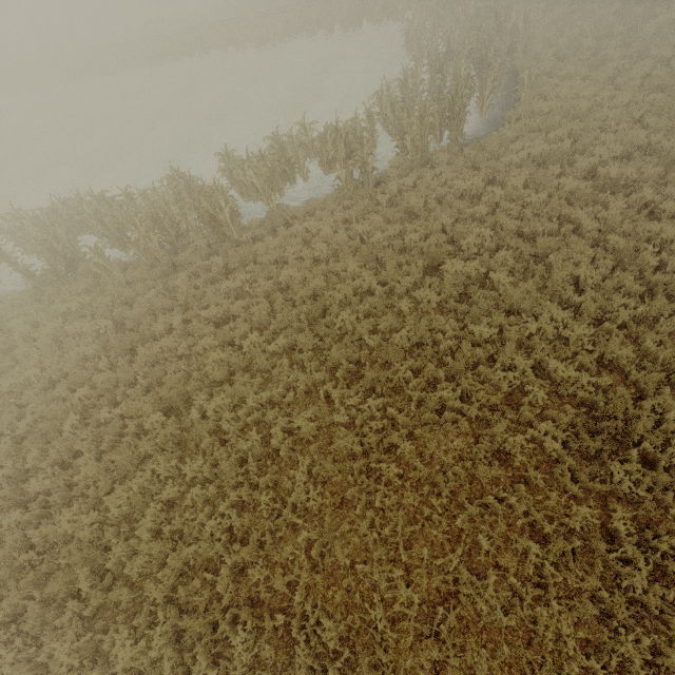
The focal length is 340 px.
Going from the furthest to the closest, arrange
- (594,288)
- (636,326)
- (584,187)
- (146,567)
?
(584,187)
(594,288)
(636,326)
(146,567)

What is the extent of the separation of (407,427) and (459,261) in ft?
15.1

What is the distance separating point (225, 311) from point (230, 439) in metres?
3.71

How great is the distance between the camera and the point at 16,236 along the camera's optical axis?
13.4 metres

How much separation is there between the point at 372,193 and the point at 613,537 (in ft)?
35.0

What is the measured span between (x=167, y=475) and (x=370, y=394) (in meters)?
4.79

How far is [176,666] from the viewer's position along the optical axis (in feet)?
18.6

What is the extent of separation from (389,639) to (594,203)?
37.2ft

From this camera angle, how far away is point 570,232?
9.37 metres

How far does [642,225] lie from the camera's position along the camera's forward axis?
8.11 metres

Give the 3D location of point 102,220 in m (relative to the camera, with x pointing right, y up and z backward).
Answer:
(-8.48, 4.21, -12.20)

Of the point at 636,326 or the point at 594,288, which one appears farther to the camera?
the point at 594,288

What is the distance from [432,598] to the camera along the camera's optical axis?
5527mm

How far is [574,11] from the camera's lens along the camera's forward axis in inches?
697

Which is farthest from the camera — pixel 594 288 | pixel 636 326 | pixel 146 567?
pixel 594 288

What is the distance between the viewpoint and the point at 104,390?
28.8 feet

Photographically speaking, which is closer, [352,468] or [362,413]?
[352,468]

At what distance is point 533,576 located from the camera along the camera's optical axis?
5191mm

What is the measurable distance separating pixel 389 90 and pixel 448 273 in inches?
401

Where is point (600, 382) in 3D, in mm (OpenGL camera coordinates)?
(5309, -904, -6809)

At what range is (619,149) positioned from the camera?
1047cm

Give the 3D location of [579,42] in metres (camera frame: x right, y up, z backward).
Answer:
(10.93, 13.31, -15.24)

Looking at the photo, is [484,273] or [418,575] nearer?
[418,575]
